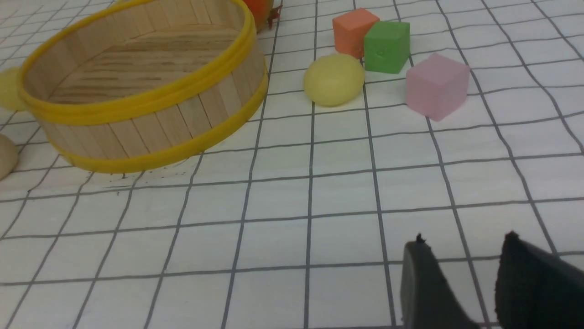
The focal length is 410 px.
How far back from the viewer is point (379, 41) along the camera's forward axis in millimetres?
381

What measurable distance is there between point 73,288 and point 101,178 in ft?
0.374

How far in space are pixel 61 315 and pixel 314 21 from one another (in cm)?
39.8

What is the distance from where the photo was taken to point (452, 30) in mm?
433

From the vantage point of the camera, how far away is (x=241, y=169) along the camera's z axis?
0.342 metres

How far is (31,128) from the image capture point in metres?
0.453

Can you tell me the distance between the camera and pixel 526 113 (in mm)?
326

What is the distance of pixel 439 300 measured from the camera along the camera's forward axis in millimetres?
86

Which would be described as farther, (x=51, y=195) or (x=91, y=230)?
(x=51, y=195)

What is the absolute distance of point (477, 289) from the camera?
0.234 meters

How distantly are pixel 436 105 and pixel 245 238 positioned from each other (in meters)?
0.180

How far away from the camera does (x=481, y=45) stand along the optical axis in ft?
1.323

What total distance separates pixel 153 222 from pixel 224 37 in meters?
0.214

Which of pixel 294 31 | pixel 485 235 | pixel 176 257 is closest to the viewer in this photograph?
pixel 485 235

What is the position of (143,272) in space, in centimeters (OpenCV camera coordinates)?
(-10.9, 6.9, 28.7)

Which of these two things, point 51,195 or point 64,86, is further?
point 64,86

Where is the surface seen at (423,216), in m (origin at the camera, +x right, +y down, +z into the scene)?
(0.081, 0.029, 0.274)

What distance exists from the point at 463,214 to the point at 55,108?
315 millimetres

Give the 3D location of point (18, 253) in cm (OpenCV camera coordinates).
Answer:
(-22.0, 6.4, 32.4)

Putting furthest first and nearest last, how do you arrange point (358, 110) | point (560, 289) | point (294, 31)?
point (294, 31), point (358, 110), point (560, 289)

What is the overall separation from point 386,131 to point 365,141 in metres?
0.020

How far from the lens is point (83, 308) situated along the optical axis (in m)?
0.276
